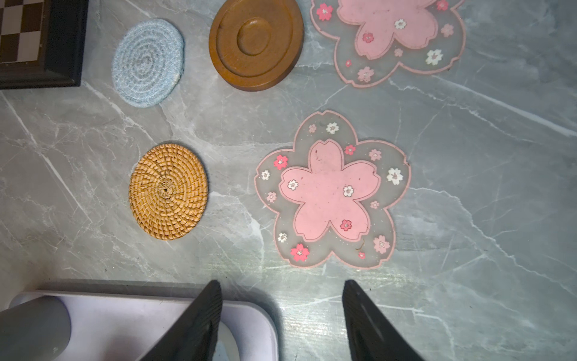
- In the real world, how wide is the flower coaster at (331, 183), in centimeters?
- 14 centimeters
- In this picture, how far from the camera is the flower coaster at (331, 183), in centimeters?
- 21 centimeters
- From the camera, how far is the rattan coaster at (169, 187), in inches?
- 10 inches
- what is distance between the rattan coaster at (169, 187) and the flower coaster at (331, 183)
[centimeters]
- 19 centimeters
